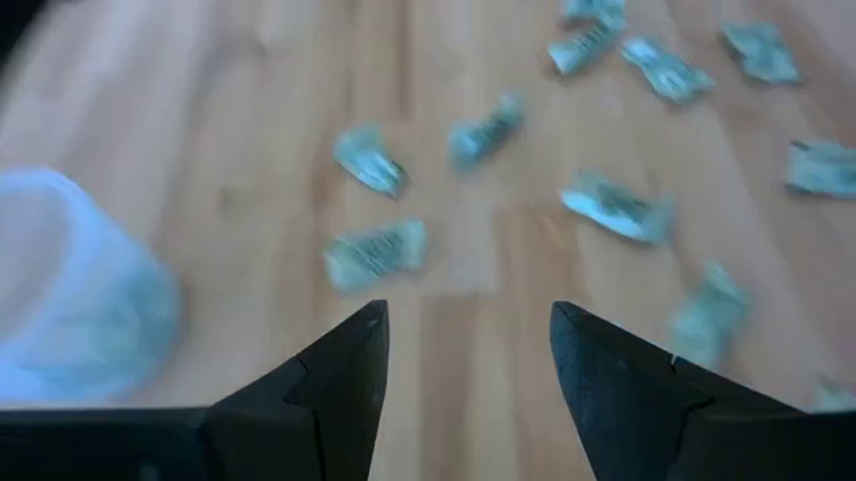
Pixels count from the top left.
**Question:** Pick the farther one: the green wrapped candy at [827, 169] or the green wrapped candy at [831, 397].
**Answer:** The green wrapped candy at [827, 169] is the more distant one.

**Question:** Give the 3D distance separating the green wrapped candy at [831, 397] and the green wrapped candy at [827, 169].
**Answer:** That's roughly 11.3 centimeters.

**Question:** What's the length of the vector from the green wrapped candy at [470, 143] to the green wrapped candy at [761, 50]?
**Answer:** Just about 18.0 centimeters.

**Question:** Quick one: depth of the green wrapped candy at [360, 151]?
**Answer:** Close to 27.5 centimeters.

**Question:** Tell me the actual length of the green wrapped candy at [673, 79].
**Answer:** My estimate is 5.4 centimeters.

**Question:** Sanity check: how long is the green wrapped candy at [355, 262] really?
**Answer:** Maybe 5.7 centimeters.

